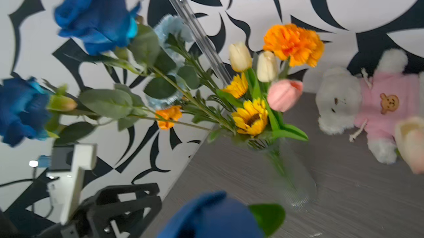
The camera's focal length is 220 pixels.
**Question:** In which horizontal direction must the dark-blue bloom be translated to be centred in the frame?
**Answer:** Right

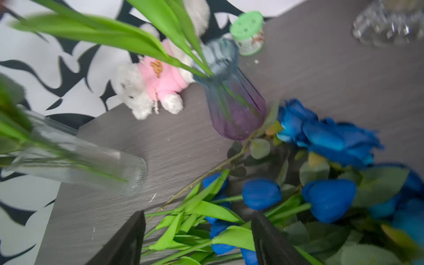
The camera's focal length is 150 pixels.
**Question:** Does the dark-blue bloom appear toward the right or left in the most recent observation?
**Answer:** Right

